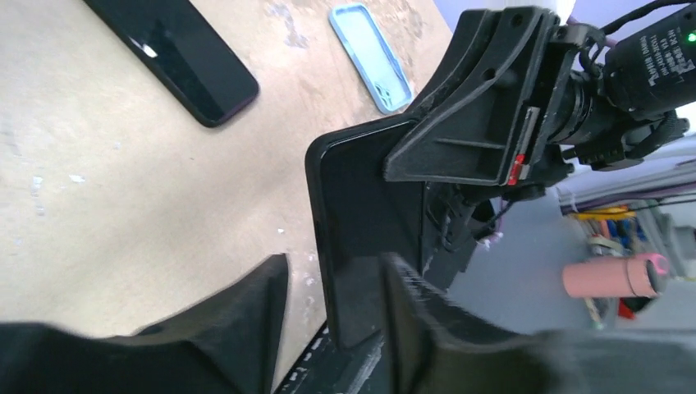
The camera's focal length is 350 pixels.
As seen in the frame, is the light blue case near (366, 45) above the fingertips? Yes
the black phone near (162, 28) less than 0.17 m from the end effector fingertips No
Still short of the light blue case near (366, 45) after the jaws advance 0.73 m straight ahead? No
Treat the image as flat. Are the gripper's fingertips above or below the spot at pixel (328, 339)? Above
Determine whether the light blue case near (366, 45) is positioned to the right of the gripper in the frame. Yes
